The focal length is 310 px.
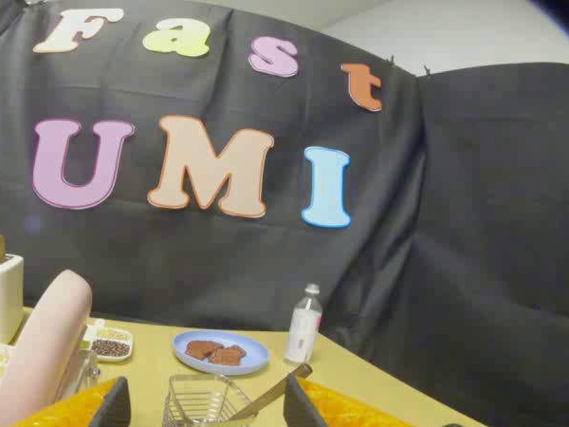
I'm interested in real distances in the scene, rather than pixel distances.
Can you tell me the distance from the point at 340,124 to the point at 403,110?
418 mm

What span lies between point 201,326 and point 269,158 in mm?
689

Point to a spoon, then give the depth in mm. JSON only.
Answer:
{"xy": [271, 394], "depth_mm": 236}

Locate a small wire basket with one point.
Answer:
[204, 422]

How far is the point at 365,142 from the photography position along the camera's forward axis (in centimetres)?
127.5

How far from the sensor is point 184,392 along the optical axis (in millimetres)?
278

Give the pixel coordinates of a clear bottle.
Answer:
(302,324)

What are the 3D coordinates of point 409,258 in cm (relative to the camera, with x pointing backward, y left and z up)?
(-127.0, -55.1, -19.8)

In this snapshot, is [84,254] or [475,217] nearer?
[84,254]

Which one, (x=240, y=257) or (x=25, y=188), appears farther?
(x=240, y=257)

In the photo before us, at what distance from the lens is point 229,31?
1.11 m

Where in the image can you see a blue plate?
(221,370)

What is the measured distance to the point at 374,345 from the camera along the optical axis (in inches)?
45.31

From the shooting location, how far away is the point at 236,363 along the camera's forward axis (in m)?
0.54

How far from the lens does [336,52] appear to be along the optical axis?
1.35m

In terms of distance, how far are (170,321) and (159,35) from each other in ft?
3.92

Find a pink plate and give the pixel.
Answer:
(44, 347)

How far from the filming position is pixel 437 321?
103.2cm

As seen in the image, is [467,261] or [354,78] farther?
[354,78]

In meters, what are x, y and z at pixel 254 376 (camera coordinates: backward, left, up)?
(-0.519, 0.044, -0.355)

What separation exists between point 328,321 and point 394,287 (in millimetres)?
347

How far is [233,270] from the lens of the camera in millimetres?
971
